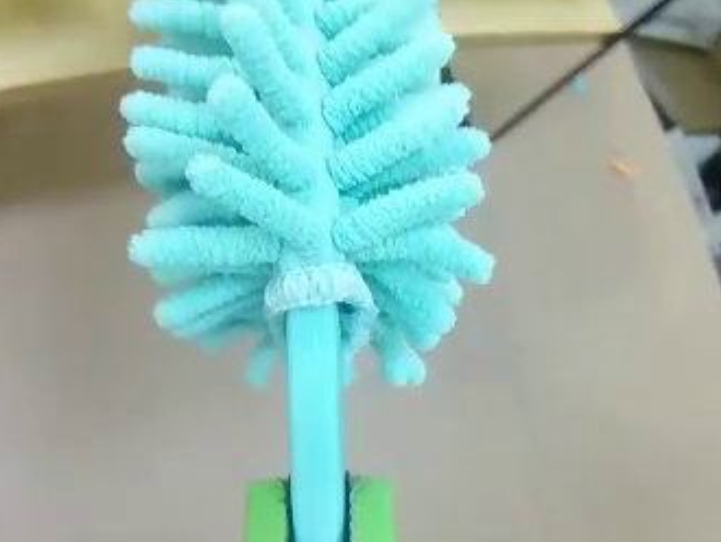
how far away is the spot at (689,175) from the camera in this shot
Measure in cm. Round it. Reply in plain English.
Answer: Relative to the camera, the spot at (689,175) sits at a depth of 186 centimeters.
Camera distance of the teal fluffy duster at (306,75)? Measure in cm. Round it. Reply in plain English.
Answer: The distance between the lens and the teal fluffy duster at (306,75) is 14 centimeters.
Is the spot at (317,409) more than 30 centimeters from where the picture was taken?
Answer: Nope
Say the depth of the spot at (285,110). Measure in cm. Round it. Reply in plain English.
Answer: The spot at (285,110) lies at roughly 14 centimeters from the camera.
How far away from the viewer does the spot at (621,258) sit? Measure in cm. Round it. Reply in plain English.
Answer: The estimated depth of the spot at (621,258) from the camera is 58 centimeters.
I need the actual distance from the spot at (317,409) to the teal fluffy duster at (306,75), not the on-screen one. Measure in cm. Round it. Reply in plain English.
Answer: The teal fluffy duster at (306,75) lies at a distance from the spot at (317,409) of about 6 centimeters.
